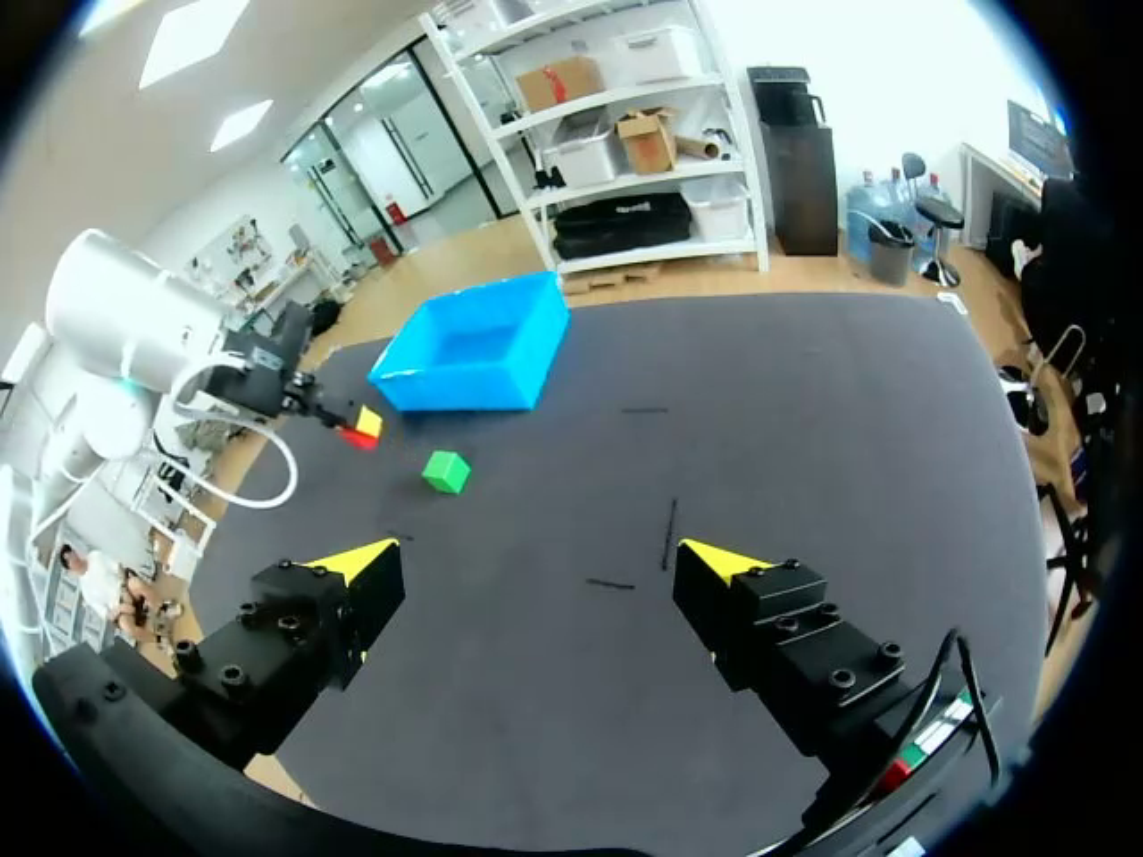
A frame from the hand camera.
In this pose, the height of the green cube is 2.8 centimeters.
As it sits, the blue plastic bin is 7.3 centimeters tall.
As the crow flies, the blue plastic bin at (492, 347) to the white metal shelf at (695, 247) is 150.1 centimeters.
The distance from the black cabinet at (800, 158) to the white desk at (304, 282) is 483.6 centimeters.
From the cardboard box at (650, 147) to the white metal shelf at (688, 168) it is 18.4 centimeters.
